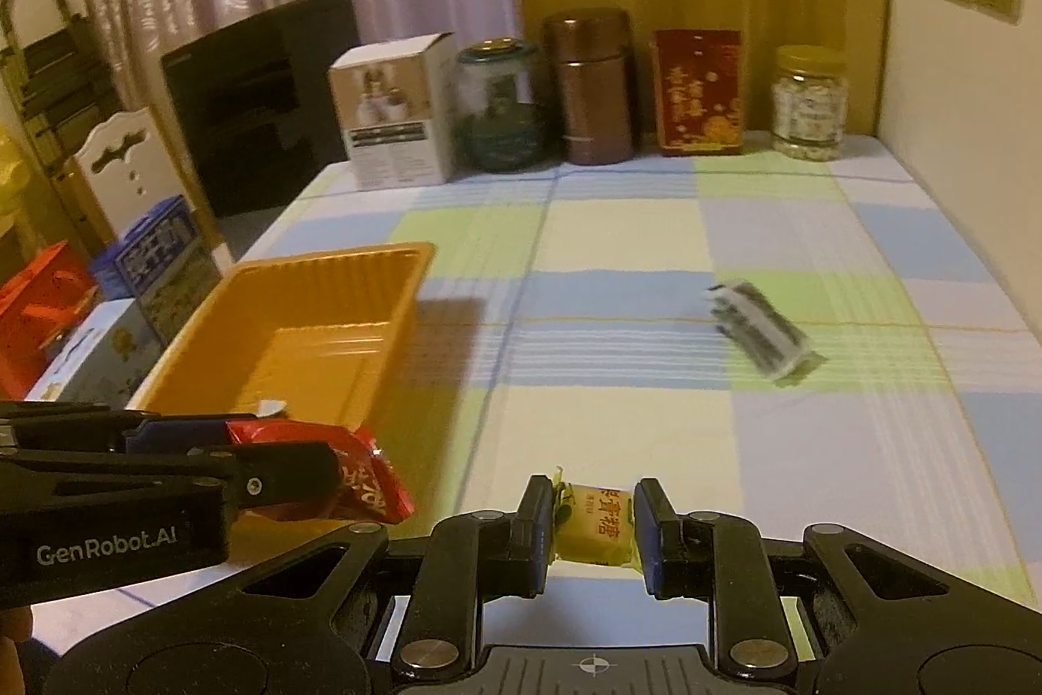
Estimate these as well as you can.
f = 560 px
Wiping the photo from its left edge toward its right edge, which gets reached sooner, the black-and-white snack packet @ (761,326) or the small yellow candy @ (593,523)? the small yellow candy
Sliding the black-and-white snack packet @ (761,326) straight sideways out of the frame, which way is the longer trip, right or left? left
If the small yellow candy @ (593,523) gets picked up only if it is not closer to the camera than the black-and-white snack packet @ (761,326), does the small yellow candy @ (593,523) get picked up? no
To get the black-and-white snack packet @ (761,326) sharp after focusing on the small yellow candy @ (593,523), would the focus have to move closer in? no
